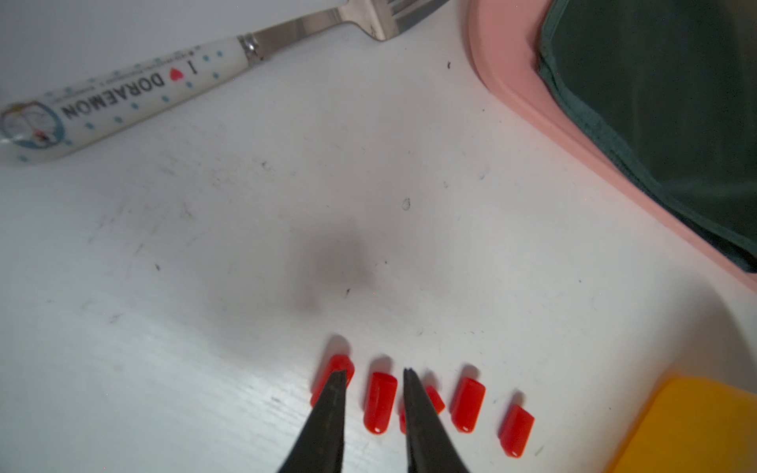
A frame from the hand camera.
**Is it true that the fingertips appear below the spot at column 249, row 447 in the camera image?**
No.

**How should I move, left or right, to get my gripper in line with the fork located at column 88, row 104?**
Going by the photo, left.

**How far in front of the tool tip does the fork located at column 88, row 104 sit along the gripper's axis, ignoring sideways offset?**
Looks like 0.027 meters.

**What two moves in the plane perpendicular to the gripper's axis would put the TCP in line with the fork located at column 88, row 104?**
You'd move 0.088 meters left and 0.084 meters up.

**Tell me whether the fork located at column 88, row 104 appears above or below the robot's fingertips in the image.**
In the image, the fork located at column 88, row 104 is above the robot's fingertips.

